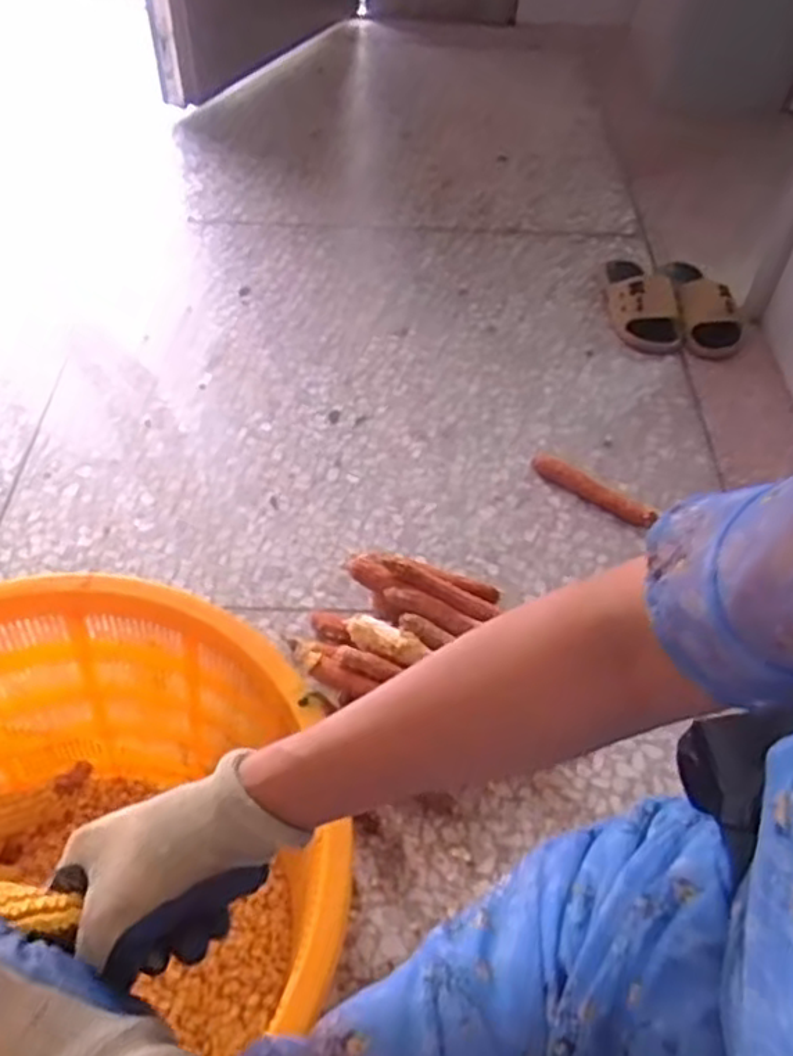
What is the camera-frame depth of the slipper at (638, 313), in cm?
156.7
